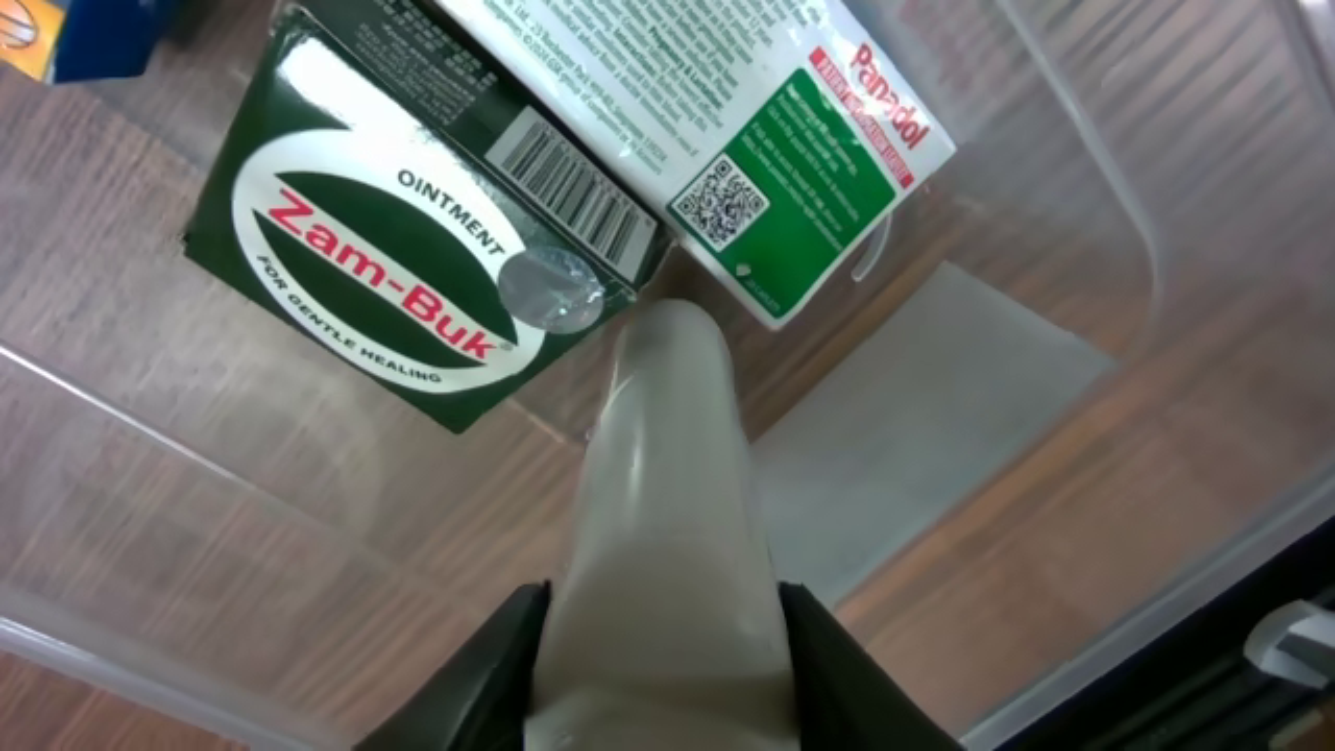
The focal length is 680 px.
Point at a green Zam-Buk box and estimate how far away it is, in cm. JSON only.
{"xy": [409, 217], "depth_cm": 11.3}
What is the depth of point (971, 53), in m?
0.149
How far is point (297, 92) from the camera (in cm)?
10.4
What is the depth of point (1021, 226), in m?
0.169
